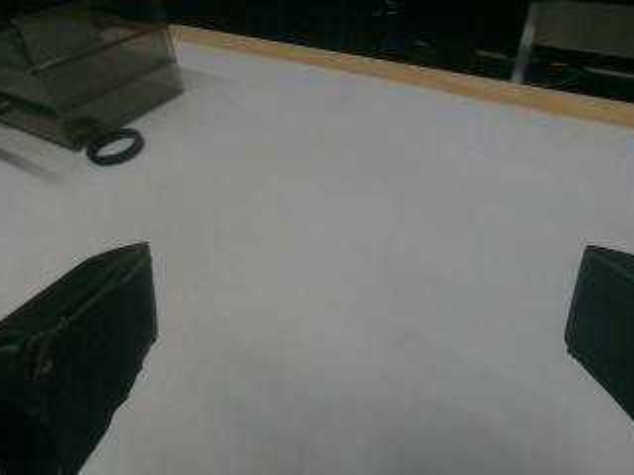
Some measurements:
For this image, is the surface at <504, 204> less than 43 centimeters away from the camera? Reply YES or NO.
YES.
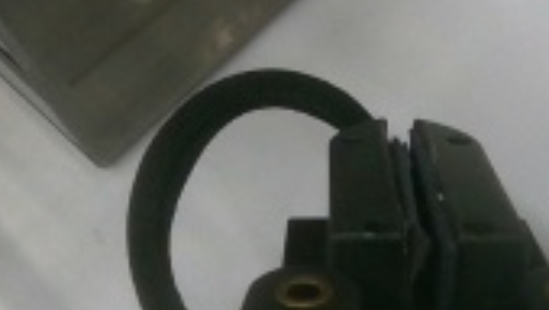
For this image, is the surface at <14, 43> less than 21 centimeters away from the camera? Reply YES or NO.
YES.
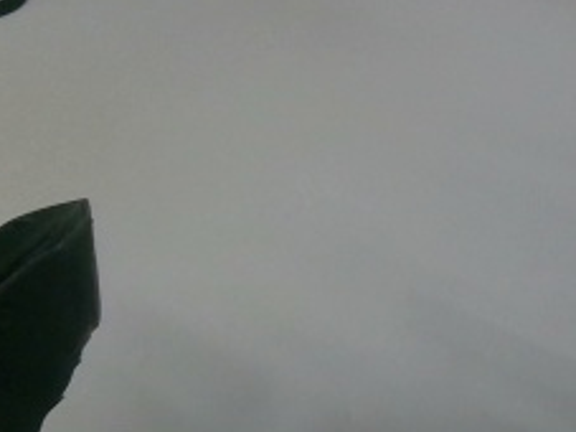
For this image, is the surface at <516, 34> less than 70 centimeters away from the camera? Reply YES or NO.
YES.
